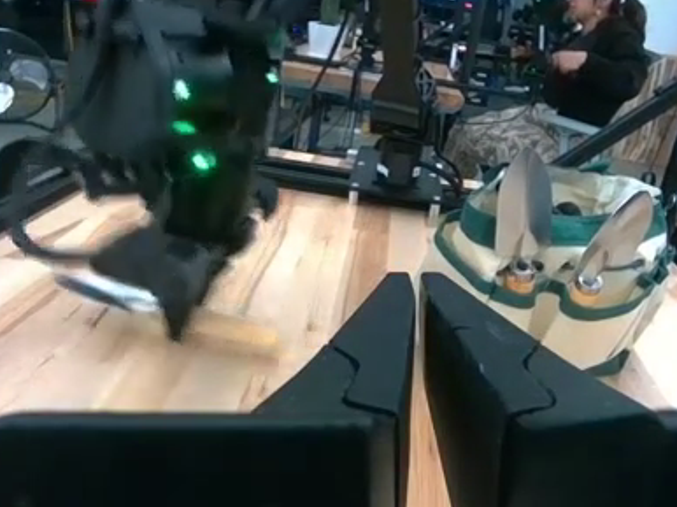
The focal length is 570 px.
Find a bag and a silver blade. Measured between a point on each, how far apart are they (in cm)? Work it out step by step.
Bag: at (586, 327), depth ≈ 37.9 cm
Silver blade: at (611, 251), depth ≈ 36.1 cm
Gap across the image ≈ 5.3 cm
Depth gap = 37.9 - 36.1 = 1.8 cm
Total distance = √(gap across the image² + depth gap²) = √(5.3² + 1.8²) = 5.6 cm
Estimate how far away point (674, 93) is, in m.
0.726
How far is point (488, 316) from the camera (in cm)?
8.3
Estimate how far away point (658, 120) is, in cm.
77.5
